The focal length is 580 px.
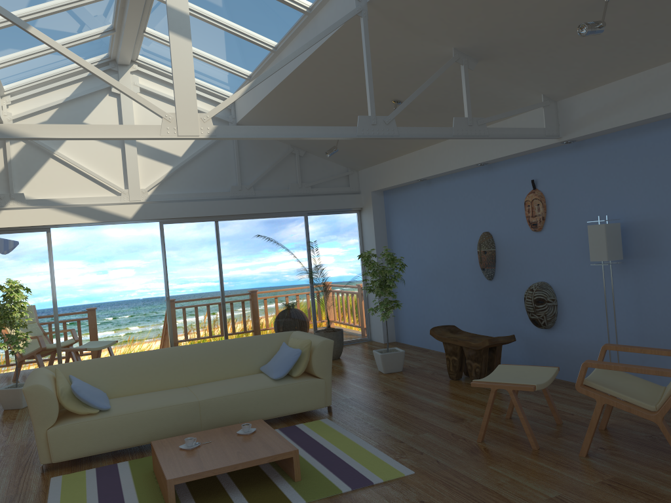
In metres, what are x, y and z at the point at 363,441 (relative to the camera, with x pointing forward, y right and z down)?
(4.25, 0.20, 1.39)

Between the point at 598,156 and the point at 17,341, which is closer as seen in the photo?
the point at 598,156

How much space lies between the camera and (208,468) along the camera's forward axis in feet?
11.2

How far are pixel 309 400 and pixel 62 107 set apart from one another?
4877mm

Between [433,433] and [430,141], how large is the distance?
3621 mm

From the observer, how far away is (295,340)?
209 inches

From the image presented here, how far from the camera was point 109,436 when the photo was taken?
430 centimetres

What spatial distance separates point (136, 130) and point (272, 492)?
2382 millimetres

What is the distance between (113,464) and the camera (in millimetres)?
4260

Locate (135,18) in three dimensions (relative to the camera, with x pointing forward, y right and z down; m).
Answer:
(6.00, -2.06, -2.41)

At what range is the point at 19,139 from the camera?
339 centimetres

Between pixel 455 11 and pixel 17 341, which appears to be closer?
pixel 455 11

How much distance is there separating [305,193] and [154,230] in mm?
6712

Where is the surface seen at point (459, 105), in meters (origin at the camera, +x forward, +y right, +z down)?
(5.65, 1.21, -1.42)

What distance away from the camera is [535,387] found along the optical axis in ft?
12.6

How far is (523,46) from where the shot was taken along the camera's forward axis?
14.4ft

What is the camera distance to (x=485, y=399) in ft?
16.7

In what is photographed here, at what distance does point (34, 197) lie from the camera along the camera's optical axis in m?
6.99

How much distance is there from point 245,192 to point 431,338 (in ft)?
10.4

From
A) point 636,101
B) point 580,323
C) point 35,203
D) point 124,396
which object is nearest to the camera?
point 636,101

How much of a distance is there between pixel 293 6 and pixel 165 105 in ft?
10.2

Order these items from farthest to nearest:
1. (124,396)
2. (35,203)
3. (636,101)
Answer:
1. (35,203)
2. (124,396)
3. (636,101)

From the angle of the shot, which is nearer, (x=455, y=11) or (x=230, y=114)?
(x=455, y=11)
